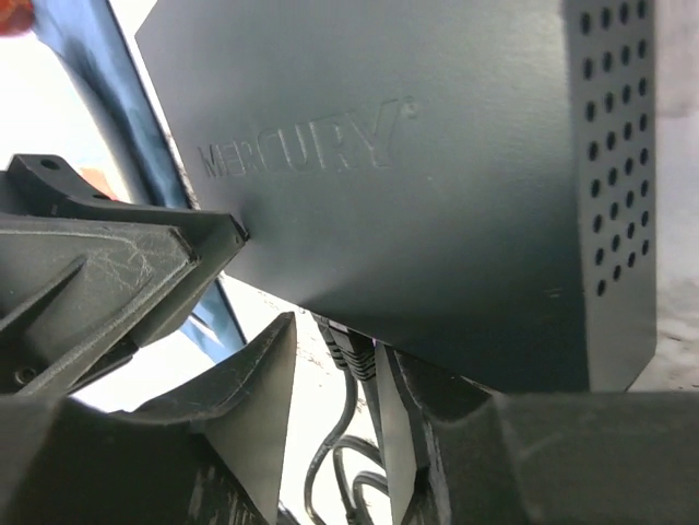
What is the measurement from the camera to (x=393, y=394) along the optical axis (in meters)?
0.081

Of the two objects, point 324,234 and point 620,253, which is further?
point 324,234

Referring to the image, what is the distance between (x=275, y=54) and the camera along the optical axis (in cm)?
9.0

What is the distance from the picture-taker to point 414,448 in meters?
0.052

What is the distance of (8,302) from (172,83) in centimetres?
9.2

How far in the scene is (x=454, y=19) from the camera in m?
0.055

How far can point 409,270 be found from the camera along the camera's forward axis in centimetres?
8.5

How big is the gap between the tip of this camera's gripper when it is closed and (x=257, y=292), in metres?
0.109

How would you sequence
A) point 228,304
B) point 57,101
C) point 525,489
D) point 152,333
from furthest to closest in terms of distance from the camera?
point 57,101, point 228,304, point 152,333, point 525,489

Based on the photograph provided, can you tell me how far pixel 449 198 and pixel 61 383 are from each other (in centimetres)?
13.5

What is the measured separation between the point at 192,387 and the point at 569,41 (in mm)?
83

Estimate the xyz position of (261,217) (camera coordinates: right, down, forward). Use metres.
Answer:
(-0.028, -0.015, 0.132)

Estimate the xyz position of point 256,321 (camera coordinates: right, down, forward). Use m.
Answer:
(-0.061, 0.036, 0.274)

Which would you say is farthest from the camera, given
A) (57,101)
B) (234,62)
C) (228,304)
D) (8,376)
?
(57,101)

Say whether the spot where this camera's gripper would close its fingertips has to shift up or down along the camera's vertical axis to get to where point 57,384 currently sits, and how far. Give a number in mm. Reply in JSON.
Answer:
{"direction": "down", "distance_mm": 18}

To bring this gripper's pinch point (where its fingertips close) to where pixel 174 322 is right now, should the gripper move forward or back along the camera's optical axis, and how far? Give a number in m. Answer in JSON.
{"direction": "forward", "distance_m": 0.029}

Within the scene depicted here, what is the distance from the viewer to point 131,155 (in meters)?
0.286

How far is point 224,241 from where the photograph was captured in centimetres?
14.9

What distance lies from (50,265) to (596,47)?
15.2 centimetres

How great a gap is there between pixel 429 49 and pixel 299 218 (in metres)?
0.061

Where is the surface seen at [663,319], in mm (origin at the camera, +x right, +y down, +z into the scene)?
(56, 10, 76)

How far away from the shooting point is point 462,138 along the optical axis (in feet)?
0.204

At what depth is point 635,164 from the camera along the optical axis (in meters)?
0.061

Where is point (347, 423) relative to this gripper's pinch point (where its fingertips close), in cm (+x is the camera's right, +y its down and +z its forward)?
(0.4, 4.8, 3.4)

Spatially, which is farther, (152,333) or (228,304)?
(228,304)

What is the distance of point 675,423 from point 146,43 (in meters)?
0.173

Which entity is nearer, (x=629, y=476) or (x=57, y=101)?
(x=629, y=476)
